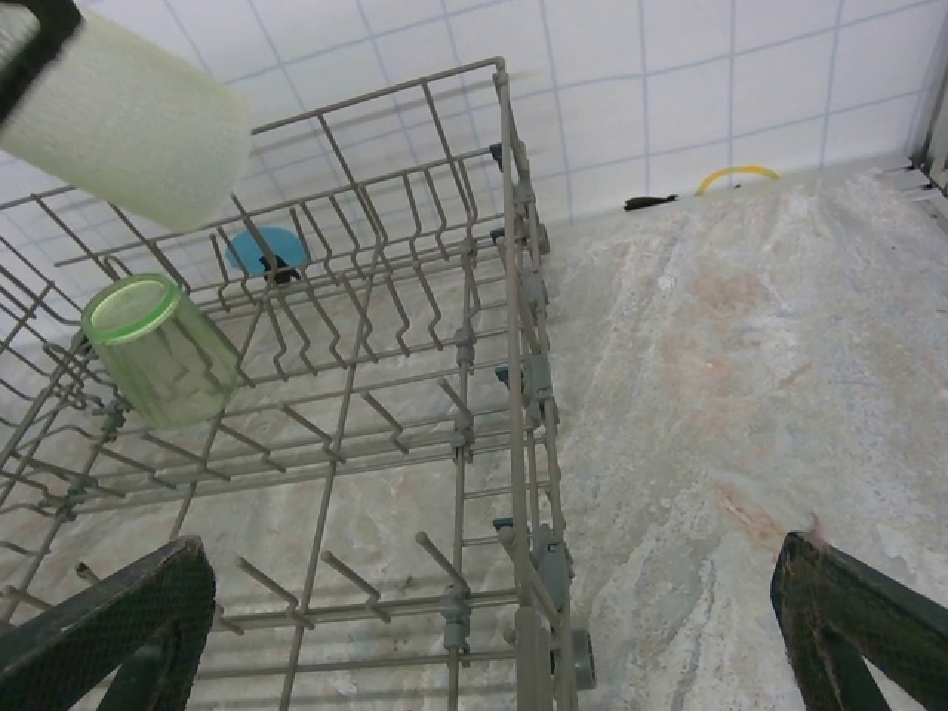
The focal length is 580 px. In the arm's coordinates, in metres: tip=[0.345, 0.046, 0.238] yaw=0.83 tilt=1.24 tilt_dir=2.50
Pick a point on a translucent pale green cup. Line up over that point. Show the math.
Translucent pale green cup: pixel (160, 351)
Where the gripper would land: below the picture
Offset right in the picture ≈ -0.258 m
Offset up in the picture ≈ 0.225 m
Picture right, in the arm's axes = (cos(yaw), sin(yaw)) = (cos(0.83), sin(0.83)) = (0.675, 0.738)
Picture up, in the arm's axes = (-sin(yaw), cos(yaw)) = (-0.738, 0.675)
Move = offset right × picture right + offset up × picture up = -0.258 × (0.675, 0.738) + 0.225 × (-0.738, 0.675) = (-0.340, -0.039) m
Target = tip + move = (0.345, 0.046) + (-0.340, -0.039) = (0.005, 0.007) m
Length of the move = √((-0.340)² + (-0.039)²) = 0.342 m
Lined up to begin with (within 0.02 m)? 0.342 ≥ 0.02, so no
